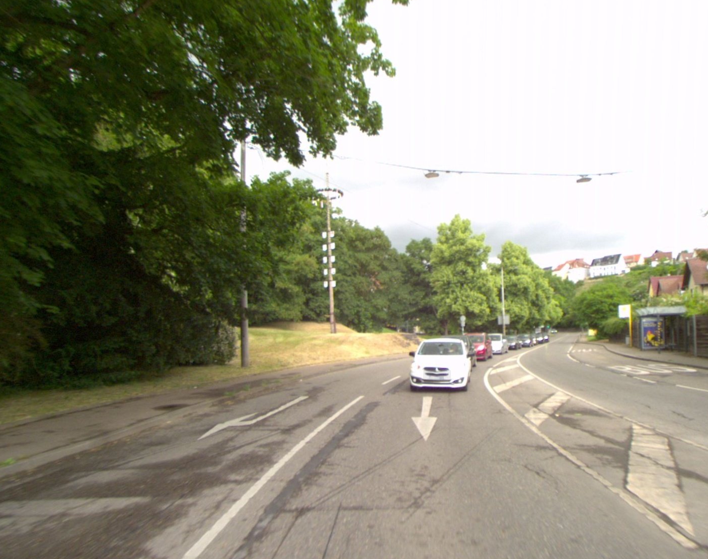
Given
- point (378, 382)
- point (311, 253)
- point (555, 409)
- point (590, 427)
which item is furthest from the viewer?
point (311, 253)

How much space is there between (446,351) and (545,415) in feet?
20.9

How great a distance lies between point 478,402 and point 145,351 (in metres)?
9.79

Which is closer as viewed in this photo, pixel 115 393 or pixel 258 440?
pixel 258 440

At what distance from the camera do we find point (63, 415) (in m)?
10.1

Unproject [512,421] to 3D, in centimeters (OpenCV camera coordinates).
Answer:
(308, 271, 828)

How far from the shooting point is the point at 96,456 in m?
7.05

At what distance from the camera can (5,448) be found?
734 centimetres

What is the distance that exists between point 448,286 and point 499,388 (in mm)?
40176

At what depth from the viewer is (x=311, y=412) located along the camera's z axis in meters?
10.1

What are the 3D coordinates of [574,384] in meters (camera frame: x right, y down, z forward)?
(7.22, 3.36, 13.87)

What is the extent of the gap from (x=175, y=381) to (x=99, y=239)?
531 centimetres

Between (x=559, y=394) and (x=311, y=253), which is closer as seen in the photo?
(x=559, y=394)

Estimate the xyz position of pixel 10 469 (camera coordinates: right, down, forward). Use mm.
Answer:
(-4309, 2433, 6034)

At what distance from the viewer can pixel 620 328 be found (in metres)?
42.6

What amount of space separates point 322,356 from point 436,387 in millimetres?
15091

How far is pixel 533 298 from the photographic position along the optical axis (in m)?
68.4

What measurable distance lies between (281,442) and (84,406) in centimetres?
648

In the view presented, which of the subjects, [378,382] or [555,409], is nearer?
[555,409]

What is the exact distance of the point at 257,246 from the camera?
16.4 meters

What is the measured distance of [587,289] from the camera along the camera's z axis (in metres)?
57.7

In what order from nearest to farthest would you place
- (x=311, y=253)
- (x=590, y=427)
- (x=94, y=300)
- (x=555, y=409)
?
1. (x=590, y=427)
2. (x=555, y=409)
3. (x=94, y=300)
4. (x=311, y=253)

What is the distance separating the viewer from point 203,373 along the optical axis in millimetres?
17783
